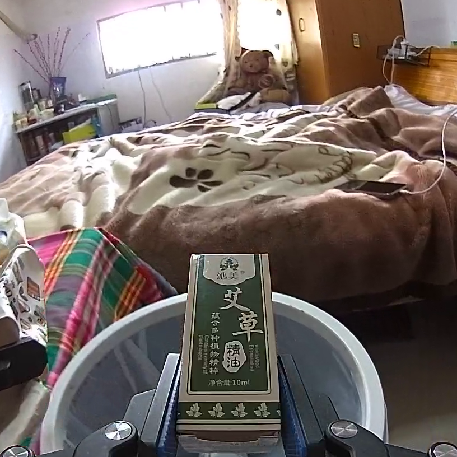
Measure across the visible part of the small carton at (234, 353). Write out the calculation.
Actual size ≈ 2.9 cm
Opposite edges: (181, 353), (275, 353)
Apparent size = 275 − 181 = 94 px
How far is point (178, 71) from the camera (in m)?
2.267
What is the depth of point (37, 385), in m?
0.133
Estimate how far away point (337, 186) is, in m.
0.682
